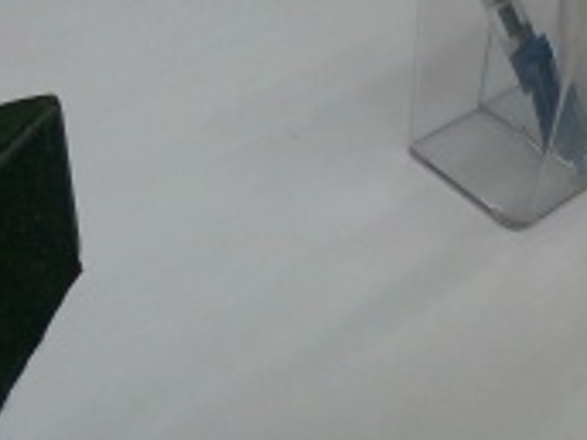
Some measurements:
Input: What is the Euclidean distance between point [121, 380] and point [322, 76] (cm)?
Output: 16.4 centimetres
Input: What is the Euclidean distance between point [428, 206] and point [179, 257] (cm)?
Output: 9.1 centimetres
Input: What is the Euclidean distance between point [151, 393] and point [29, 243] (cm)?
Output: 14.4 centimetres
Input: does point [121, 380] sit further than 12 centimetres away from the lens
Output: yes
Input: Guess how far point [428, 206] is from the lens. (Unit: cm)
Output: 26.9 centimetres
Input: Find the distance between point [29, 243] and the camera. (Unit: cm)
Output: 8.5 centimetres
